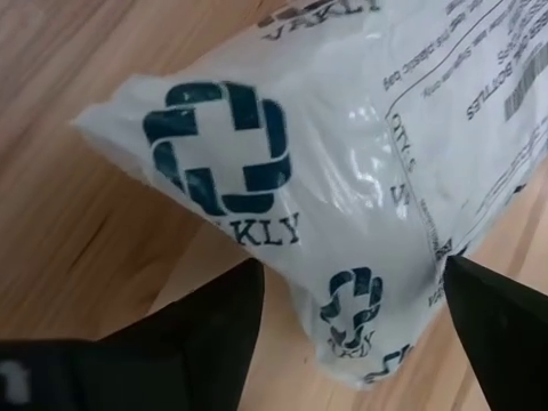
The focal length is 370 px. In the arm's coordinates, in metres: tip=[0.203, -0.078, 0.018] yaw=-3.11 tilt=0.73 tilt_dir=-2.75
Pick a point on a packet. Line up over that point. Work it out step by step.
Packet: at (355, 341)
Spot straight below the gripper: (358, 273)
Gap right in the picture ≈ -0.015 m
Gap up in the picture ≈ -0.011 m
Picture right, in the arm's axes = (cos(yaw), sin(yaw)) = (cos(-3.11), sin(-3.11)) = (-1.000, -0.032)
Picture up, in the arm's axes = (-sin(yaw), cos(yaw)) = (0.032, -1.000)
Move = gap right × picture right + gap up × picture up = -0.015 × (-1.000, -0.032) + (-0.011) × (0.032, -1.000) = (0.015, 0.011) m
New position = tip + move = (0.203, -0.078) + (0.015, 0.011) = (0.218, -0.067) m
Length of the move = √(0.015² + 0.011²) = 0.019 m
Lined up before the move (within 0.02 m)? 0.019 < 0.02, so yes
